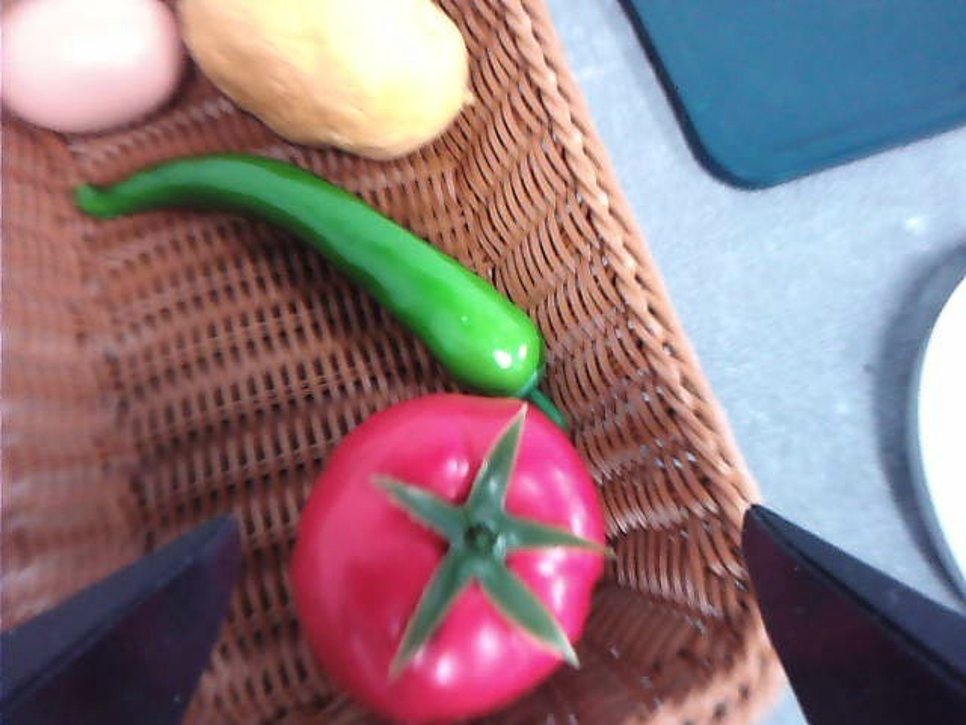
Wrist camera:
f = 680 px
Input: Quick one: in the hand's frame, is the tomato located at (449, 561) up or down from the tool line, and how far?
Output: 24 millimetres down
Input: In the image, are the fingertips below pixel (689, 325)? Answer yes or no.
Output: yes
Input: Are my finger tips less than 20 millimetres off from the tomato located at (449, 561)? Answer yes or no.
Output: no
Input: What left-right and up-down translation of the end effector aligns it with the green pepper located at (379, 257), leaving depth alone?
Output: 37 millimetres left, then 27 millimetres up
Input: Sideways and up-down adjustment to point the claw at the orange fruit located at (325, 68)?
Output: 51 millimetres left, then 81 millimetres up
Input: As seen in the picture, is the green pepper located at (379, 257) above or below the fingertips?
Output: above
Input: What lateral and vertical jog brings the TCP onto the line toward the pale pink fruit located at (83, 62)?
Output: 128 millimetres left, then 84 millimetres up
